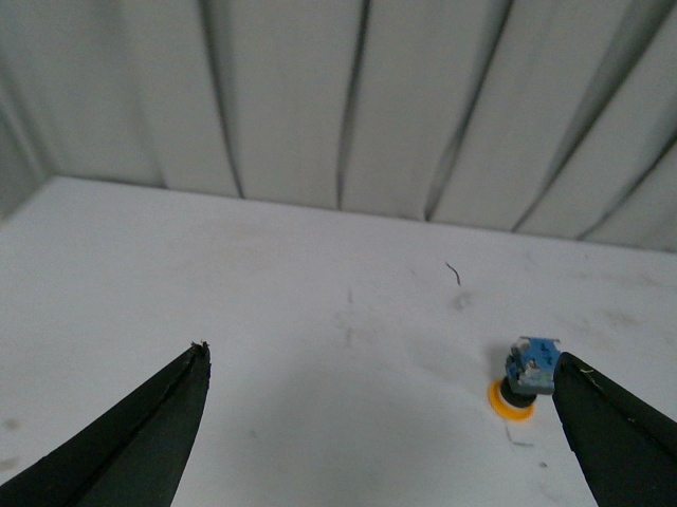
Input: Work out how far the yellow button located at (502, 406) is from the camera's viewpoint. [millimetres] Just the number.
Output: 353
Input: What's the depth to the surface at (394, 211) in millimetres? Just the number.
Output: 521
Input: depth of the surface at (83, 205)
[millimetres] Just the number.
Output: 511
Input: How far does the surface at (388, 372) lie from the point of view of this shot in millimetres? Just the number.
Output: 383
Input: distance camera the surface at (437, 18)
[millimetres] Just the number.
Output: 340
